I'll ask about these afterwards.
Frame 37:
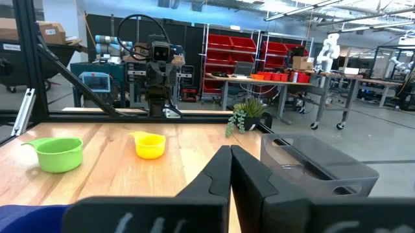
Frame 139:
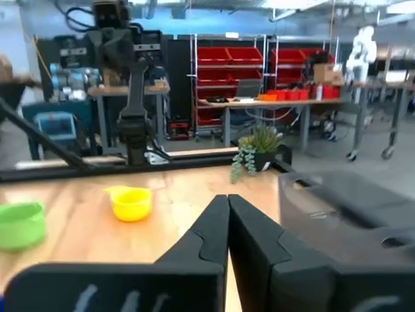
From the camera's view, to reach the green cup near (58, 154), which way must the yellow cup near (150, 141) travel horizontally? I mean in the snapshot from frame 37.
Left.
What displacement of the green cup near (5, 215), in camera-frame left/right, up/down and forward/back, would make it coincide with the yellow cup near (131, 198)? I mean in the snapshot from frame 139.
Right 17.9 cm, up 1.5 cm, forward 7.7 cm.
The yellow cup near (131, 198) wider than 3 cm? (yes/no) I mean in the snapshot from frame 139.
Yes.
